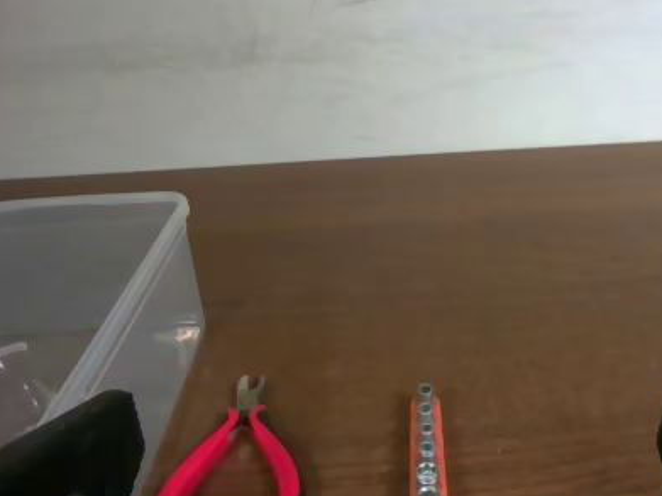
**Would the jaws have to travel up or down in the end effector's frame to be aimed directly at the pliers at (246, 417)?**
down

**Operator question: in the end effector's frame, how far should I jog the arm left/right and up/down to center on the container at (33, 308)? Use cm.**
left by 26.3 / down by 15.1

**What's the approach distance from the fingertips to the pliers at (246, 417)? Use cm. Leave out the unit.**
15.6

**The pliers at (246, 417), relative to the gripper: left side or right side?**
left

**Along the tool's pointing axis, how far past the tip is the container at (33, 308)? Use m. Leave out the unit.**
0.248

